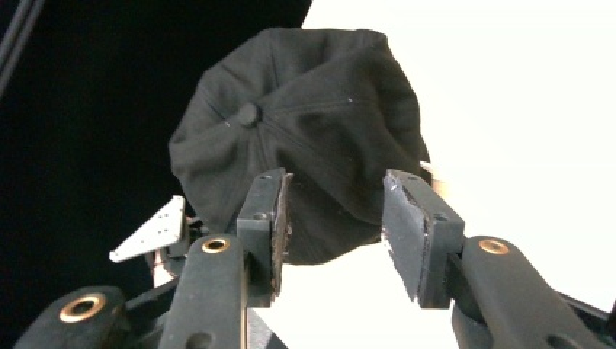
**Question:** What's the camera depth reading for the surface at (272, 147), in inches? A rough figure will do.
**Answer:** 9

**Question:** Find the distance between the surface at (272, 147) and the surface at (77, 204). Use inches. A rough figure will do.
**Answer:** 44

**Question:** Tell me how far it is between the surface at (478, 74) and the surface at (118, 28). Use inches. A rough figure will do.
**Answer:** 42

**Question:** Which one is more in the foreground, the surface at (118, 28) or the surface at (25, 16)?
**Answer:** surface at (25, 16)

